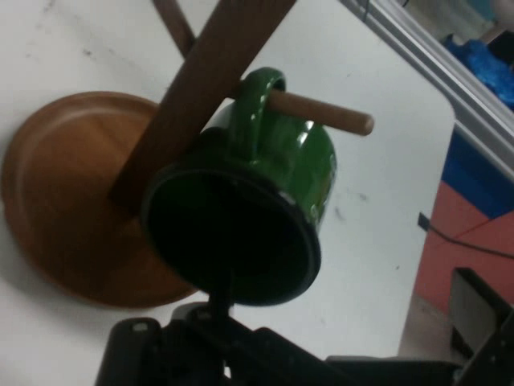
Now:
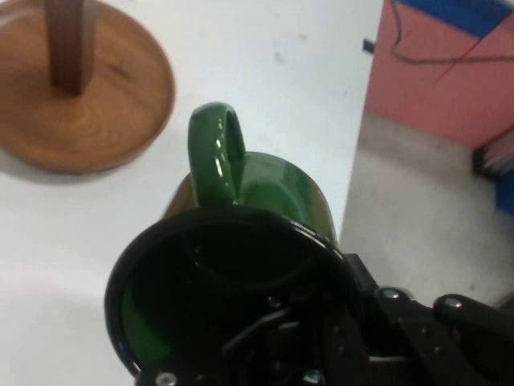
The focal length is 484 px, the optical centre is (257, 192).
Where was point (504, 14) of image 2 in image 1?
out of view
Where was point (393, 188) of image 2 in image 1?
hidden
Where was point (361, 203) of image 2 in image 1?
hidden
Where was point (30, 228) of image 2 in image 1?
[34, 370]
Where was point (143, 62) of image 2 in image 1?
hidden
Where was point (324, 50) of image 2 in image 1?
[381, 216]
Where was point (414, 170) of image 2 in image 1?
hidden
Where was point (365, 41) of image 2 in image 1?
[420, 216]
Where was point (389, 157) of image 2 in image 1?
hidden
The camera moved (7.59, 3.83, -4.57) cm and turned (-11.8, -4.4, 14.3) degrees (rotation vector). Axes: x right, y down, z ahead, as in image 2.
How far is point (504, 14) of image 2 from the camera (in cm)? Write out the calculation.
Match in image 1: out of view, so can't triangulate
Depth by eye ≈ 93.5 cm
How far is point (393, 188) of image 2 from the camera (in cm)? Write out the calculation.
Match in image 1: hidden, so can't triangulate
Depth by eye ≈ 118.8 cm
